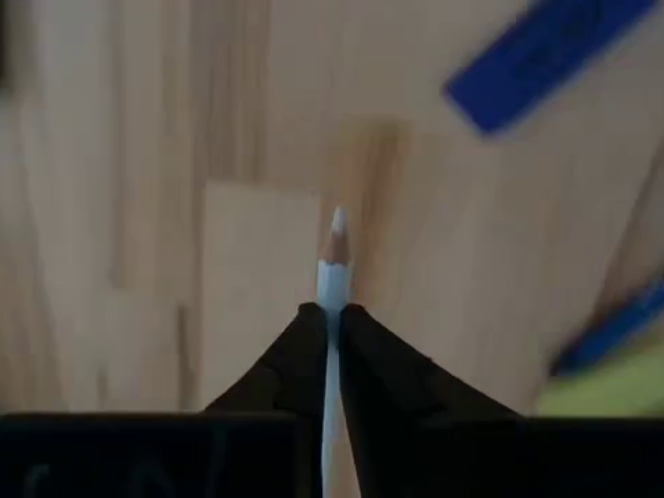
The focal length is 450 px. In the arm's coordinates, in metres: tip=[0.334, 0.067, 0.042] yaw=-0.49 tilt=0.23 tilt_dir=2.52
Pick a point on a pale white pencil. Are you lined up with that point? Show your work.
Pale white pencil: at (329, 295)
Going straight down, the gripper lands at: (360, 264)
Error right in the image ≈ -0.002 m
Error up in the image ≈ 0.010 m (as if seen from straight overhead; perspective puts the point's pixel below the landing spot)
Image right, in the arm's axes = (cos(yaw), sin(yaw)) = (cos(-0.49), sin(-0.49)) = (0.882, -0.471)
Image up, in the arm's axes = (-sin(yaw), cos(yaw)) = (0.471, 0.882)
Move = error right × image right + error up × image up = -0.002 × (0.882, -0.471) + 0.010 × (0.471, 0.882) = (0.003, 0.010) m
Target = tip + move = (0.334, 0.067) + (0.003, 0.010) = (0.337, 0.077) m
Length of the move = √(0.003² + 0.010²) = 0.010 m
Lined up (within 0.02 m)? 0.010 < 0.02, so yes
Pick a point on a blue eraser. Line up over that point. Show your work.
Blue eraser: at (566, 29)
Going straight down, the gripper lands at: (360, 264)
Error right in the image ≈ 0.052 m
Error up in the image ≈ 0.071 m
Image right, in the arm's axes = (cos(yaw), sin(yaw)) = (cos(-0.49), sin(-0.49)) = (0.882, -0.471)
Image up, in the arm's axes = (-sin(yaw), cos(yaw)) = (0.471, 0.882)
Move = error right × image right + error up × image up = 0.052 × (0.882, -0.471) + 0.071 × (0.471, 0.882) = (0.079, 0.038) m
Target = tip + move = (0.334, 0.067) + (0.079, 0.038) = (0.413, 0.105) m
Length of the move = √(0.079² + 0.038²) = 0.088 m
Lined up already (within 0.02 m)? 0.088 ≥ 0.02, so no
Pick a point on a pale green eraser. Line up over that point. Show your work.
Pale green eraser: at (649, 382)
Going straight down, the gripper lands at: (360, 264)
Error right in the image ≈ 0.097 m
Error up in the image ≈ -0.035 m
Image right, in the arm's axes = (cos(yaw), sin(yaw)) = (cos(-0.49), sin(-0.49)) = (0.882, -0.471)
Image up, in the arm's axes = (-sin(yaw), cos(yaw)) = (0.471, 0.882)
Move = error right × image right + error up × image up = 0.097 × (0.882, -0.471) + (-0.035) × (0.471, 0.882) = (0.069, -0.077) m
Target = tip + move = (0.334, 0.067) + (0.069, -0.077) = (0.403, -0.010) m
Length of the move = √(0.069² + (-0.077)²) = 0.103 m
Lined up already (within 0.02 m)? 0.103 ≥ 0.02, so no
